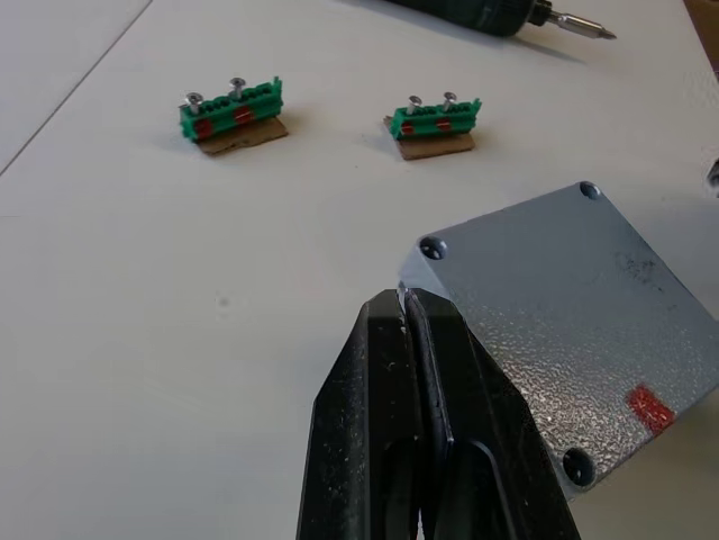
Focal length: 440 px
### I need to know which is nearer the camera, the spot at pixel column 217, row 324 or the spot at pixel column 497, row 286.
The spot at pixel column 497, row 286

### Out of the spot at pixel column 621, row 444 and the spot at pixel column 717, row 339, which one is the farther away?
The spot at pixel column 717, row 339

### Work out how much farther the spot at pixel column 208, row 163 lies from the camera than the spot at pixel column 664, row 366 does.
About 3.2 in

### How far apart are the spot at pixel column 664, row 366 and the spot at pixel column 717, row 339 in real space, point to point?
About 0.9 in

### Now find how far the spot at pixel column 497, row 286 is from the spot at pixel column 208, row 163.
About 5.4 in

